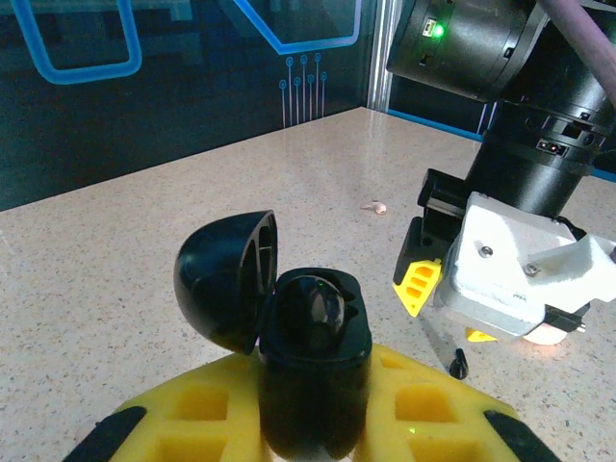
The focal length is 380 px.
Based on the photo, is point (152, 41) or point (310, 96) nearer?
point (152, 41)

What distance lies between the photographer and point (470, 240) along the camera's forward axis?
173mm

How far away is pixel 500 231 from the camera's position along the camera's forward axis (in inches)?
7.05

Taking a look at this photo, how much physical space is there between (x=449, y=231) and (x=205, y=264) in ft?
0.643

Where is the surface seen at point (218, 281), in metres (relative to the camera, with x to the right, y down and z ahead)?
(-0.014, 0.008, 0.060)

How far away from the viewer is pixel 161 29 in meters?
0.536

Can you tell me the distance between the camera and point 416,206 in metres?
0.514

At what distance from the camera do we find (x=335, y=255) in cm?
42.2

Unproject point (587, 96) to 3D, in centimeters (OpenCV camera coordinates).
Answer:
(13.5, -6.5, 17.9)

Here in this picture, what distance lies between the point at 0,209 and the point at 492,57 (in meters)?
0.591

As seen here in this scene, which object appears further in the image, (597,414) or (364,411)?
(597,414)

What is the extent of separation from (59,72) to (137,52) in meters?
0.105

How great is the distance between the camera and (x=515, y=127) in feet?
0.660

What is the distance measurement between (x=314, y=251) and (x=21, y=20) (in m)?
0.433

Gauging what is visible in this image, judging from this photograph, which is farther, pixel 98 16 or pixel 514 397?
pixel 98 16

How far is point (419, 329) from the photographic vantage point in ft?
1.099

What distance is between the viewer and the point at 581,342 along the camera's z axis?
32.4 centimetres

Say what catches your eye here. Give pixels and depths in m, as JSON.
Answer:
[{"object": "black charging case", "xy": [313, 357], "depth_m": 0.058}, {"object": "tiny pale fleck", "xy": [377, 206], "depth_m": 0.497}]
